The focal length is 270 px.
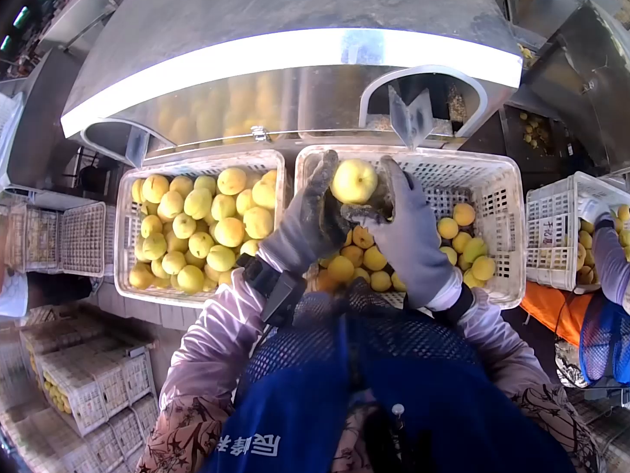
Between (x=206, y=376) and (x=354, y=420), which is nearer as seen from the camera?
(x=354, y=420)

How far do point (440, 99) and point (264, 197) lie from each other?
0.45 metres

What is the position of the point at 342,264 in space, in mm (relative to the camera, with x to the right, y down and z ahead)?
(70, 73, 677)

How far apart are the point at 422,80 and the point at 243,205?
1.687ft

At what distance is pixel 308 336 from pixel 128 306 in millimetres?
1805

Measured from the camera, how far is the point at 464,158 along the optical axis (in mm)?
508

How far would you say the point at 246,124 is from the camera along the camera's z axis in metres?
0.62

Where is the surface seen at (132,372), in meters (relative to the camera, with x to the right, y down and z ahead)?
(-1.251, 0.879, 1.278)

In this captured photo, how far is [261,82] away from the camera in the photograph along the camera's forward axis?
62.3 centimetres

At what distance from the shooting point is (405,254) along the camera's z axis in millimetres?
298

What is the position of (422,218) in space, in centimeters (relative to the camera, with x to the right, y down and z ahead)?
(12.7, -2.1, 29.6)

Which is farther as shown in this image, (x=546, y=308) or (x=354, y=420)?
(x=546, y=308)

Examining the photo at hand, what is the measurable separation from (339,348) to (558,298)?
717 mm

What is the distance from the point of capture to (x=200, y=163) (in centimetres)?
59.9

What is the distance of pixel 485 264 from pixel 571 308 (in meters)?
0.30

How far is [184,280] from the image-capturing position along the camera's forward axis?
1.994 ft

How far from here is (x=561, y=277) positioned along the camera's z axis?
0.51 m

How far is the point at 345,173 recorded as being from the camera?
13.27 inches

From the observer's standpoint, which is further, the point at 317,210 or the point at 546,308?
the point at 546,308

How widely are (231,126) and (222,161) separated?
112 mm

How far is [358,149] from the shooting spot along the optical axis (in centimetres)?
53.6
